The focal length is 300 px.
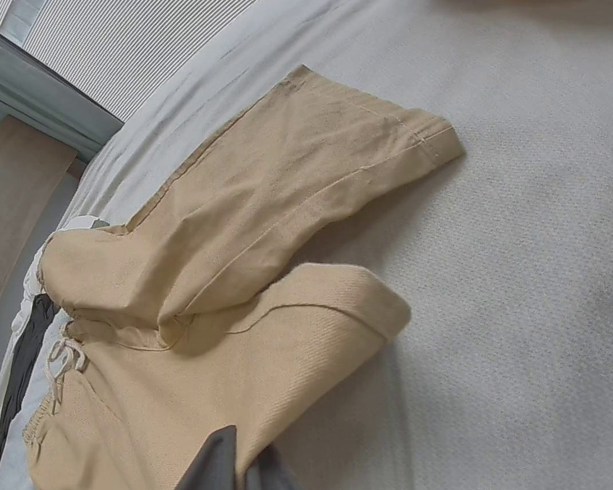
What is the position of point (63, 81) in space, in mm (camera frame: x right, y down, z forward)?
(-981, -744, 914)

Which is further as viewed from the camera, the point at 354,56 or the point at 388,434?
the point at 354,56

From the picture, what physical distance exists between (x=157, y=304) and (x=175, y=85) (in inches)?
32.14

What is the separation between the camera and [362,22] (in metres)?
0.29

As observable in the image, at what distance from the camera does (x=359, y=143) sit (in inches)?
6.35

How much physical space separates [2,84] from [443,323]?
153.4cm

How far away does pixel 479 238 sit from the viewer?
126mm

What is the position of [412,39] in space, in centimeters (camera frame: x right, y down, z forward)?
(9.5, -17.1, 22.5)

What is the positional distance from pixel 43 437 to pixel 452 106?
48.9cm

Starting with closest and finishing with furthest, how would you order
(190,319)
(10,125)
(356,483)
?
(356,483), (190,319), (10,125)

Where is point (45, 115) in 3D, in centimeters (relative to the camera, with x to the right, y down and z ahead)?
(-106.0, -59.7, 90.3)

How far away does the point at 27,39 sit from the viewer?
0.75 metres

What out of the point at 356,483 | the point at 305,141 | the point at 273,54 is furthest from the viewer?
the point at 273,54

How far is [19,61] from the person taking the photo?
722 millimetres

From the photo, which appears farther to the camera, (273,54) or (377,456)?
(273,54)

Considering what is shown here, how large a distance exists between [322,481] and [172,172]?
0.39m

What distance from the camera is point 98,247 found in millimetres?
273

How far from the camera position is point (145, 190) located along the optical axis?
1.334ft

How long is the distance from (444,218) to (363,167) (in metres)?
0.04

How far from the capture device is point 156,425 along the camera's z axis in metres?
0.14

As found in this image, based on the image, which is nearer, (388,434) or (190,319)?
(388,434)

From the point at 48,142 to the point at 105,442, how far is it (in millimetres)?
1415

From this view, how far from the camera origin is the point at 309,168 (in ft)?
0.54
